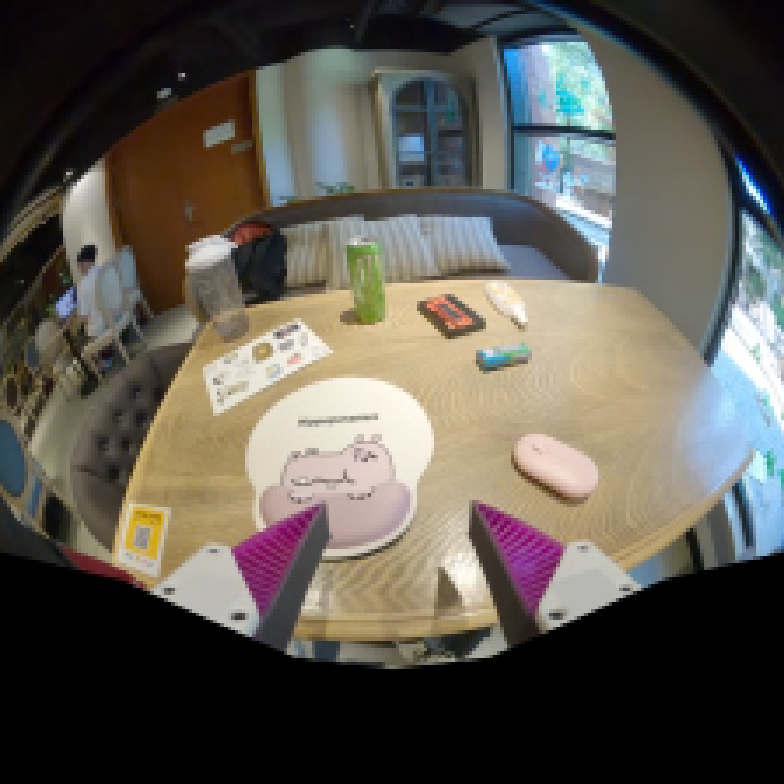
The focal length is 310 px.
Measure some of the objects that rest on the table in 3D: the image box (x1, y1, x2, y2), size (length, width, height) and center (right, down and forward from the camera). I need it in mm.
pink computer mouse: [514, 434, 598, 500]; [103, 58, 21]; [181, 83, 296] mm

